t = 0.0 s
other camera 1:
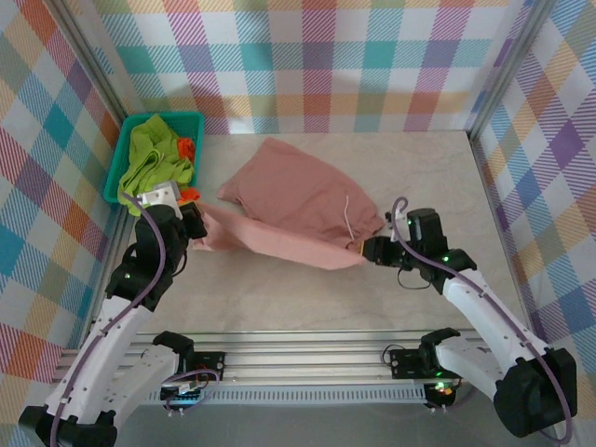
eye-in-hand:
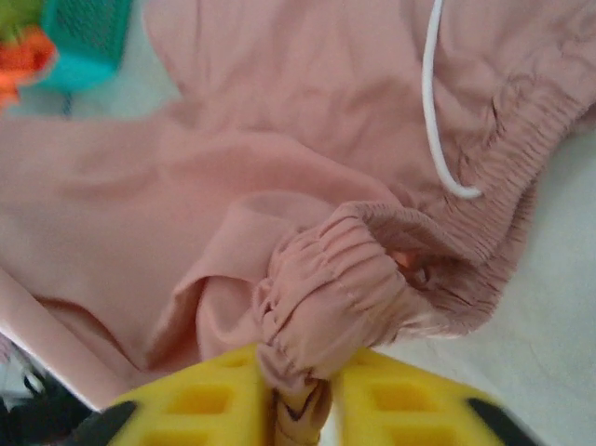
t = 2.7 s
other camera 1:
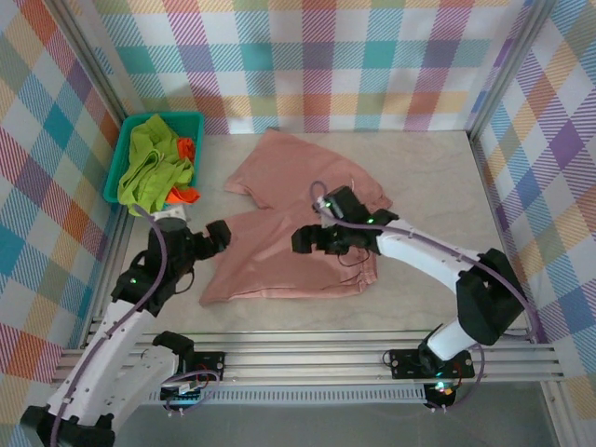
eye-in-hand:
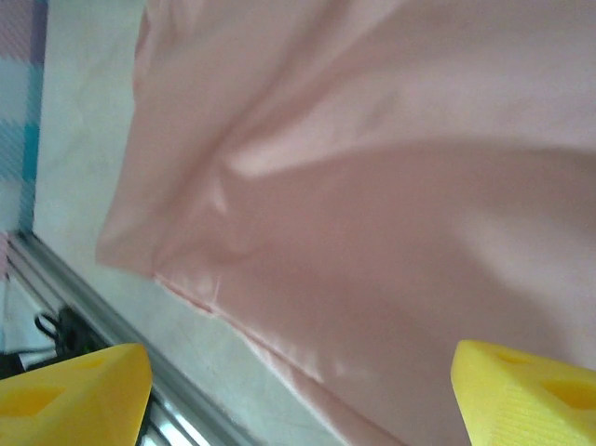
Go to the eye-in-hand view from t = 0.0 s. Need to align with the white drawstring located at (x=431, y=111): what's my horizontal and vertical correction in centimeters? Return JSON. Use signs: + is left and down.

{"left_cm": -7.8, "down_cm": -3.7}

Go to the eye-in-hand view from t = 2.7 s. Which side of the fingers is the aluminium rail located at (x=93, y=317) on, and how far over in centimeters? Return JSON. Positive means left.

{"left_cm": 23.9}

